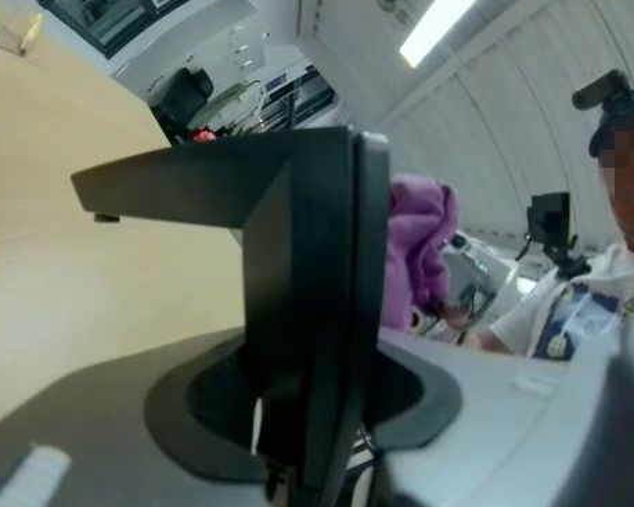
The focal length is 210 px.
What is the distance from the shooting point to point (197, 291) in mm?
384

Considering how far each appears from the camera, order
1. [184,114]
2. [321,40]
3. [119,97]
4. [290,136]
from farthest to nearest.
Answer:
[321,40] → [184,114] → [119,97] → [290,136]

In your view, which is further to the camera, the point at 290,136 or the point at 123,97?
the point at 123,97

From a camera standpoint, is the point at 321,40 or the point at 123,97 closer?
the point at 123,97

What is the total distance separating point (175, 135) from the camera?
1604 mm

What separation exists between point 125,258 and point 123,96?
71.0 centimetres

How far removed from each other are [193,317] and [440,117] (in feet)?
8.57

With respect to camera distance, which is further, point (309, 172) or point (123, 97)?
point (123, 97)

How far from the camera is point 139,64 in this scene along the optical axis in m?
0.97

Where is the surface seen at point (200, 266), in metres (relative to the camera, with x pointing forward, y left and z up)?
(0.447, 0.273, -0.036)

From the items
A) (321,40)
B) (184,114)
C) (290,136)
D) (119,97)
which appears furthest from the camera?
(321,40)

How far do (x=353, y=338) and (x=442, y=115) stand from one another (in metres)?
2.57

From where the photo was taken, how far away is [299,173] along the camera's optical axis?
0.217 ft

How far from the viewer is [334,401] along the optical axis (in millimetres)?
80

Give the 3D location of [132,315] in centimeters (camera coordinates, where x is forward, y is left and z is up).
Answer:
(21.1, 23.7, -8.9)

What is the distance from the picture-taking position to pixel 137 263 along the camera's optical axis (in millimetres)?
265

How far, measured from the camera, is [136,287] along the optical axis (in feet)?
0.79

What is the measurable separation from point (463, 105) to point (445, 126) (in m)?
0.37

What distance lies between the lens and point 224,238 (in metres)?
0.69

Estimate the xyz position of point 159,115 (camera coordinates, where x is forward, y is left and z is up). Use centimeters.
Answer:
(123.8, 131.7, 114.2)

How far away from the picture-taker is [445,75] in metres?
1.22
